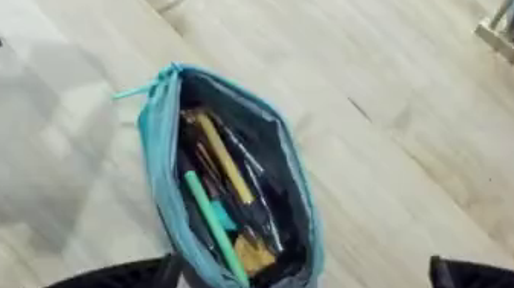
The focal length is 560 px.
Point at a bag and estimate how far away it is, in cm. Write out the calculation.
Pixel: (186, 87)
Edge pixels: (158, 211), (298, 158)
Apparent size = √((298 − 158)² + (211 − 158)²) = 150 px
Real size ≈ 11.5 cm
Depth = focal length × real size / apparent size = 560 × 11.5 / 150 = 42.9 cm
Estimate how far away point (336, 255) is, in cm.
51.5
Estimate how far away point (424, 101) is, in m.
0.599
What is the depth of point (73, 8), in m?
0.560
